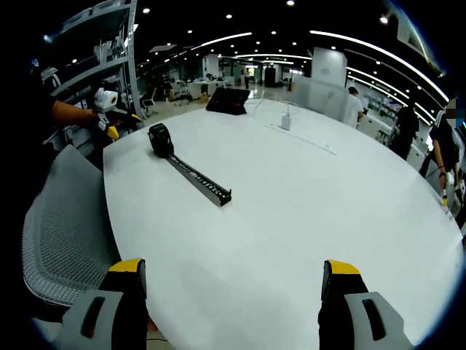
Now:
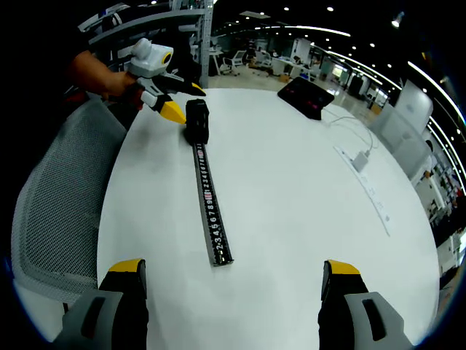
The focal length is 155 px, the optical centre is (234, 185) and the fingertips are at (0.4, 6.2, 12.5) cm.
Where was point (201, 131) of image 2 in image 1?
[167, 146]
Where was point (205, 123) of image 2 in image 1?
[169, 139]
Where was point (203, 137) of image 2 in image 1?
[170, 149]
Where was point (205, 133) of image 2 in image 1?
[171, 146]
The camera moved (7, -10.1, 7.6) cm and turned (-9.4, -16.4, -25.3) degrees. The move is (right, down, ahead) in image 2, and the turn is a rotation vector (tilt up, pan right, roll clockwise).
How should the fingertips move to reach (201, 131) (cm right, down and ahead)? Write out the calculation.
Match in image 1: (167, 146)
Lens distortion: too large to triangulate
Estimated depth ~ 29.6 cm
Right of the camera ~ -6.8 cm
Down from the camera ~ -10.9 cm
Offset = (right, down, depth) - fingertips = (-6.8, -10.9, 29.6) - (0.4, 6.2, 12.5) = (-7.2, -17.1, 17.1) cm
Would the fingertips close on that exact spot? no
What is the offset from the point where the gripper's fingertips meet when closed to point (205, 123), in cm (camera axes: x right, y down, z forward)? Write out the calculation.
Match in image 1: (169, 139)
Lens distortion: too large to triangulate
Estimated depth ~ 29.5 cm
Right of the camera ~ -6.0 cm
Down from the camera ~ -12.6 cm
Offset = (right, down, depth) - fingertips = (-6.0, -12.6, 29.5) - (0.4, 6.2, 12.5) = (-6.4, -18.8, 17.0) cm
Would the fingertips close on that exact spot? no
